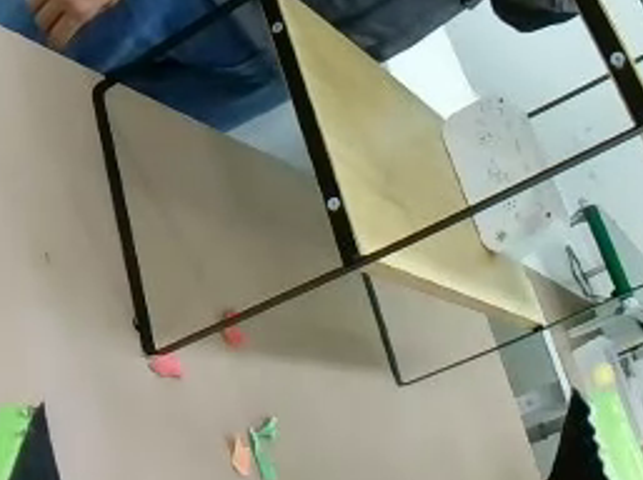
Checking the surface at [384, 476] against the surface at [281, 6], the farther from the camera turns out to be the surface at [384, 476].
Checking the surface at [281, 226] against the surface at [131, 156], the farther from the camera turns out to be the surface at [281, 226].
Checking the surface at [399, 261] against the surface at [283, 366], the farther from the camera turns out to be the surface at [283, 366].
